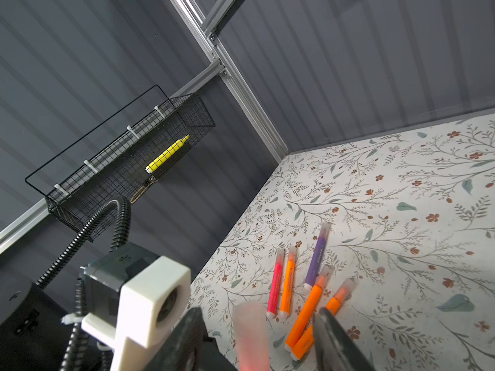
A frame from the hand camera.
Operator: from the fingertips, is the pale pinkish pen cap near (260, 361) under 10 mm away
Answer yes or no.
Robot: no
